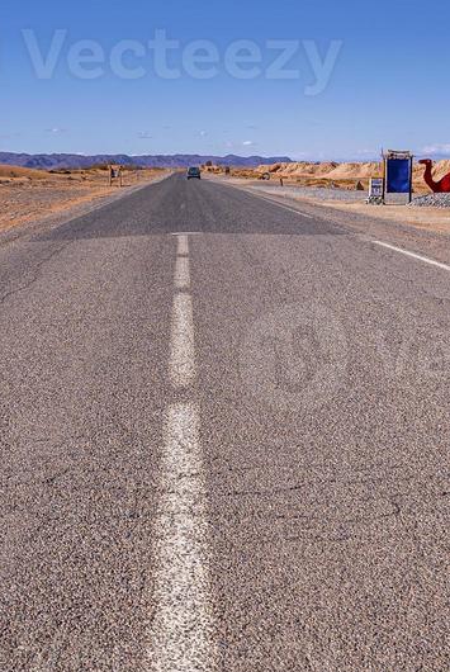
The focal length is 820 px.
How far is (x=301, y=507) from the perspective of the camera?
11.2ft

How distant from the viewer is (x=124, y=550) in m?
3.02

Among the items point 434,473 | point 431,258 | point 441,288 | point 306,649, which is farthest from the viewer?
point 431,258

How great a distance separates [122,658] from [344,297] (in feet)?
21.9

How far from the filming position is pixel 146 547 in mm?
3050

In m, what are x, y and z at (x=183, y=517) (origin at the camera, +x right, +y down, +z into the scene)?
(-0.17, 0.74, 3.30)

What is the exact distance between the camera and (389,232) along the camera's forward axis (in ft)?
56.5

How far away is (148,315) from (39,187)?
2318 inches

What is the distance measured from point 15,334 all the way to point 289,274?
14.1 feet

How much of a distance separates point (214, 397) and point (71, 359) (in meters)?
1.51

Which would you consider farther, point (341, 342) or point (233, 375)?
point (341, 342)

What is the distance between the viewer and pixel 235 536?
3.14m

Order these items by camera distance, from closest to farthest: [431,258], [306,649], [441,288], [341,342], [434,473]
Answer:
[306,649]
[434,473]
[341,342]
[441,288]
[431,258]

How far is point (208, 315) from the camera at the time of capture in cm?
777

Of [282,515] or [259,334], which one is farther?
[259,334]

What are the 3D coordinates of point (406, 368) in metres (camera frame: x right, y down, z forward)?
(1.25, 0.23, 5.75)

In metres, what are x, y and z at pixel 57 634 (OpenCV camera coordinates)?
(-0.52, 0.92, 2.48)

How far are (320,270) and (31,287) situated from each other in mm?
3687

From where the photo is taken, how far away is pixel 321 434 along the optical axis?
14.4ft

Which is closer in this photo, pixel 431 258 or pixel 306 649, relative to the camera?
pixel 306 649

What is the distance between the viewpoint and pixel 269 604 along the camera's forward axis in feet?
8.73

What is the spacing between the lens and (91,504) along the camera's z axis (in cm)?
345

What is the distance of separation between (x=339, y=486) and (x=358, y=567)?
755 mm
